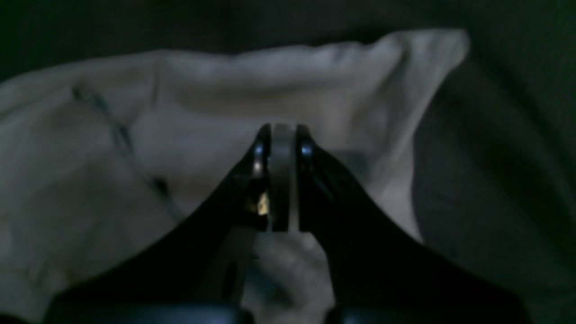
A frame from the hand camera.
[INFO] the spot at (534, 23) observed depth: 5.3 in
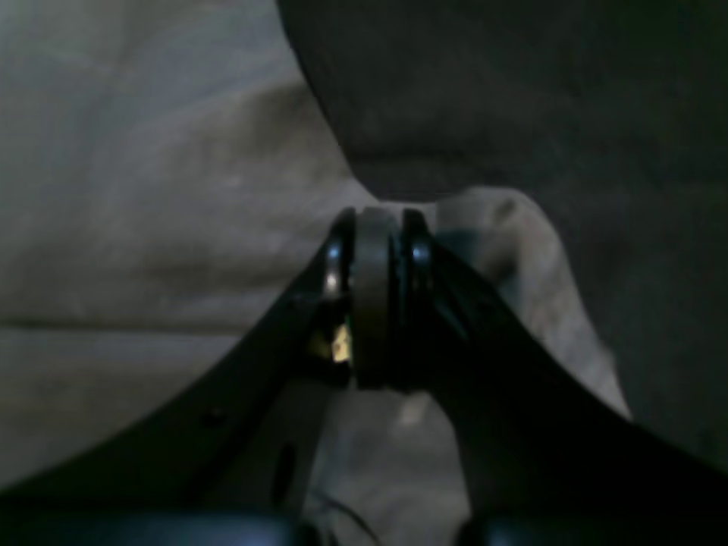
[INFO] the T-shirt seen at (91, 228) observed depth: 5.4 in
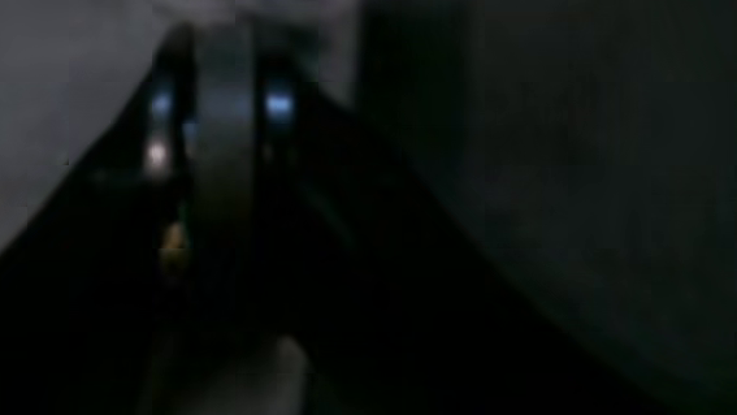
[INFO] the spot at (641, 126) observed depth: 5.2 in
